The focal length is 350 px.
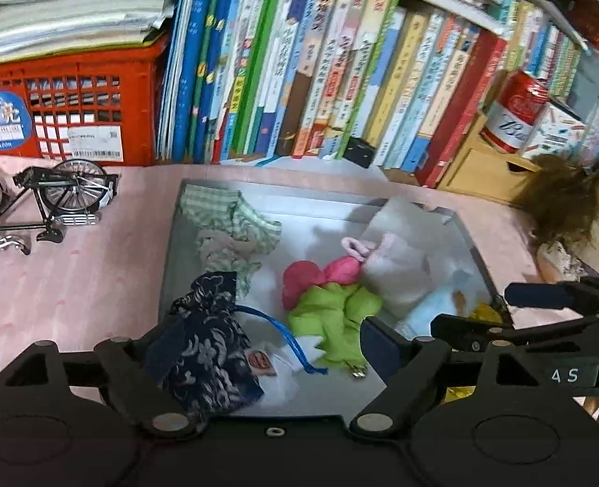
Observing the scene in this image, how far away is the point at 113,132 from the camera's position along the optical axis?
0.957 ft

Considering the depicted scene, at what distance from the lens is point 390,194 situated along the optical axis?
0.422 metres

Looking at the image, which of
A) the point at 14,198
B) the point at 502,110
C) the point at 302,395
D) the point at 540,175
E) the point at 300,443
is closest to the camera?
the point at 300,443

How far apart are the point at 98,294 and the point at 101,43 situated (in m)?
0.197

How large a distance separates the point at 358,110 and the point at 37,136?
365 millimetres

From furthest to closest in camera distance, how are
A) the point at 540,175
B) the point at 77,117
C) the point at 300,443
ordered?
the point at 540,175
the point at 77,117
the point at 300,443

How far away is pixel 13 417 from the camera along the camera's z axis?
4.5 cm

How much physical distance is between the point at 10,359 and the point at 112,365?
0.624ft

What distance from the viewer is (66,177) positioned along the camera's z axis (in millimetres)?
263

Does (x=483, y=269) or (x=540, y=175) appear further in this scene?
(x=540, y=175)

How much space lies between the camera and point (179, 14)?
0.242 metres

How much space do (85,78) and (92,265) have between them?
168 millimetres

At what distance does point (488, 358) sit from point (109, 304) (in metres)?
0.242

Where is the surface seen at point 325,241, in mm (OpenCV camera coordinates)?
(25, -2, 327)

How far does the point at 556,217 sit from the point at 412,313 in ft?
1.105

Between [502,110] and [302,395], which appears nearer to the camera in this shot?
[302,395]

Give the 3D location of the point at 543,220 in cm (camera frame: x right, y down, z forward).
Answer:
(36.7, -3.2, 42.8)

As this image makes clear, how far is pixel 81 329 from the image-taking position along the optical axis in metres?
0.210

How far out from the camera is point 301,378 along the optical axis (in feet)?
0.694

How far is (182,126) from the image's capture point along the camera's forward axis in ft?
1.084

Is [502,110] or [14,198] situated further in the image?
[502,110]

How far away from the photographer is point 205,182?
0.298 meters

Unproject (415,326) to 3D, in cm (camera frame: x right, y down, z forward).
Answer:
(8.4, 5.9, 23.5)
